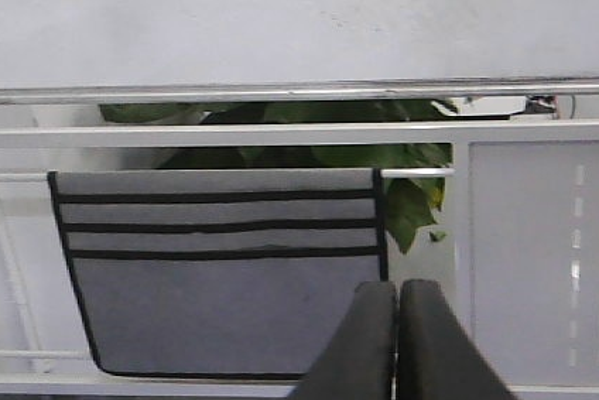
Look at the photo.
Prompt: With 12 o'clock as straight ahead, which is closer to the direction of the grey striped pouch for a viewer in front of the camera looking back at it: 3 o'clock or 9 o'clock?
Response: 3 o'clock

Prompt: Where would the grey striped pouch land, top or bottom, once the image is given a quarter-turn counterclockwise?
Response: Bottom

